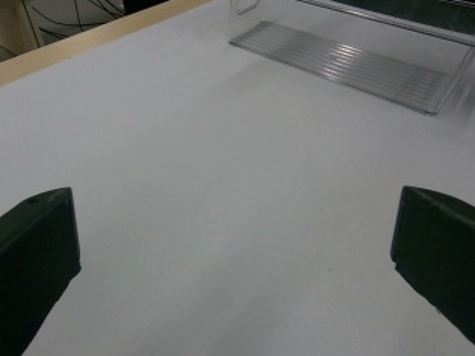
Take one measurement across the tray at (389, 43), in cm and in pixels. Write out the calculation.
True span ≈ 25.1 cm
Edge pixels: (231, 17), (469, 61)
Span in the image = √((469 − 231)² + (61 − 17)²) = 242 px
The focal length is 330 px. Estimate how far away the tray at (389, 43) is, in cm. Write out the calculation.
Distance from the camera = focal length × true span ÷ span in the image = 330 × 25.1 ÷ 242 = 34.2 cm
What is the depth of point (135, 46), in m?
0.419
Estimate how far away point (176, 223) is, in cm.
22.9
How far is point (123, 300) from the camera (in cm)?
19.0
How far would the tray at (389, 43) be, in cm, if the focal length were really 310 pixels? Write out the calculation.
Distance from the camera = focal length × true span ÷ span in the image = 310 × 25.1 ÷ 242 = 32.2 cm
